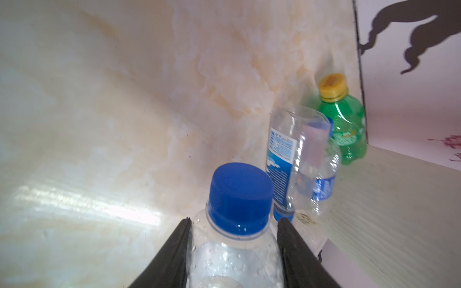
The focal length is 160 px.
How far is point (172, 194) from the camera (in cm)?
16.0
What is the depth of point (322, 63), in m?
0.225
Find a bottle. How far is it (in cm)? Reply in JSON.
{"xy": [340, 106], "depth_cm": 21.2}
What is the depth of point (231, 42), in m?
0.141
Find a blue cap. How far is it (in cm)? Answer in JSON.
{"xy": [242, 187], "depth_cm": 7.4}
